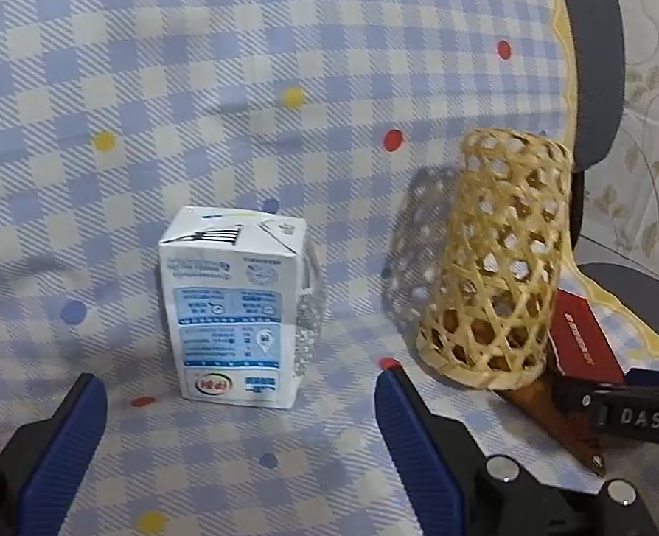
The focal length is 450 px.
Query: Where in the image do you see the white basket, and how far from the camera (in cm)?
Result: No white basket in this image.
Query: Is there a milk carton in view? (Y/N)
Result: Y.
Query: How far does the camera sit from the red box?
Result: 29.2cm.
Query: When you look at this picture and think about how far things are from the camera, which would you say is nearer, the point at (281, 484) or the woven basket?
Result: The point at (281, 484).
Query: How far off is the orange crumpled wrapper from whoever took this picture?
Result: Orange crumpled wrapper not found.
Query: At what distance from the camera does the point at (367, 40) appear?
Result: 24.9cm.
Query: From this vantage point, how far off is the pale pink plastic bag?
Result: Pale pink plastic bag not visible.
